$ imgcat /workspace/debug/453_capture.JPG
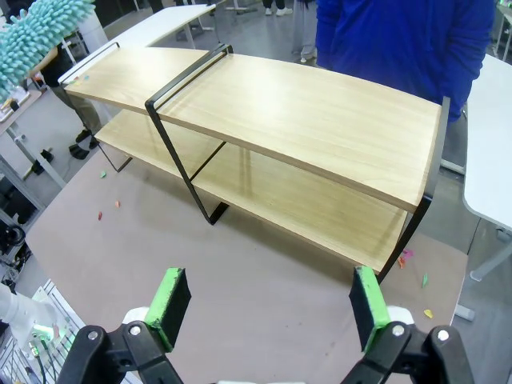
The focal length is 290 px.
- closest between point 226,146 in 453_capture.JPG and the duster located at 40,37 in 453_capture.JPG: the duster located at 40,37 in 453_capture.JPG
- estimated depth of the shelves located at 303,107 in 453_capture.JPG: 15 inches
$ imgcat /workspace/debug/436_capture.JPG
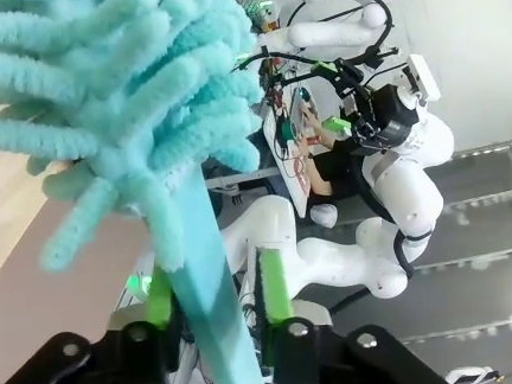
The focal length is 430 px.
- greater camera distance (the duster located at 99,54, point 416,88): point 416,88
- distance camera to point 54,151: 3 inches
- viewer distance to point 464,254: 126 inches
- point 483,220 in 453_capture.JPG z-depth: 48 inches
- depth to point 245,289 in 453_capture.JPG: 23 inches
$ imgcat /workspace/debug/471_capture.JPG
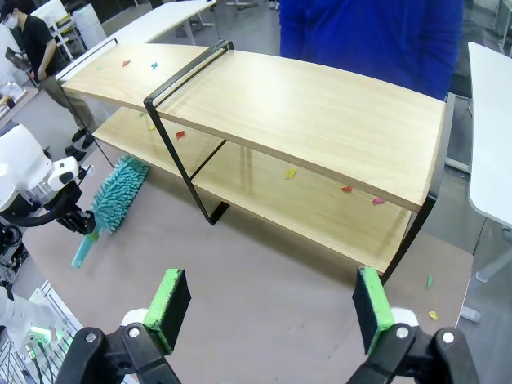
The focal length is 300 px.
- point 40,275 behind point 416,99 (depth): 54 inches
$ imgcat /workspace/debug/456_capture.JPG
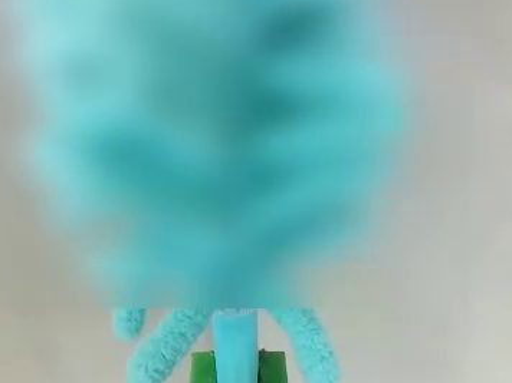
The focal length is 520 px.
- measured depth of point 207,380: 5 inches
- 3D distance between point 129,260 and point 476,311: 6 inches
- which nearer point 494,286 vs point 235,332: point 235,332
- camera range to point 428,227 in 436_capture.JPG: 29 inches
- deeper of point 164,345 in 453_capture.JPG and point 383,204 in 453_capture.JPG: point 383,204 in 453_capture.JPG
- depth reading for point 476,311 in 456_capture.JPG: 9 inches
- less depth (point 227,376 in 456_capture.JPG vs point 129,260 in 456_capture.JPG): point 227,376 in 456_capture.JPG
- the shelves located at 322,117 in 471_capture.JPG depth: 14 inches
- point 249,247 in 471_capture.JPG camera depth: 26 inches
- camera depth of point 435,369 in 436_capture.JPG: 105 inches
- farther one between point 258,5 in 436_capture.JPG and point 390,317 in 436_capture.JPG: point 390,317 in 436_capture.JPG
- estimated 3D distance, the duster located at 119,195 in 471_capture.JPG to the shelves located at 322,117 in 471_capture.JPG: 23 inches
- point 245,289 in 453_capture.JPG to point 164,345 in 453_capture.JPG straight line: 20 inches
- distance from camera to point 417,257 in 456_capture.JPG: 8 inches
